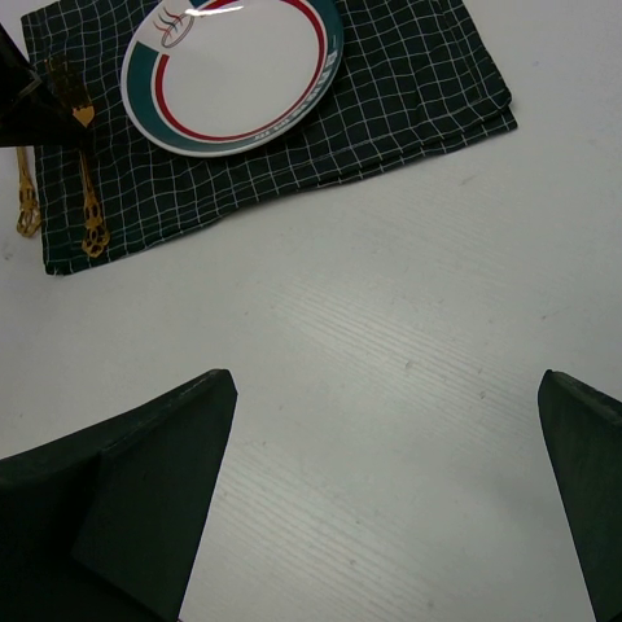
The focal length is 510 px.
| left/right shift for the plate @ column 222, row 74 | Left by 14 cm. |
| end effector approach offset of the plate | 37 cm. |
| the cloth @ column 417, row 91 left/right of gripper | Right. |
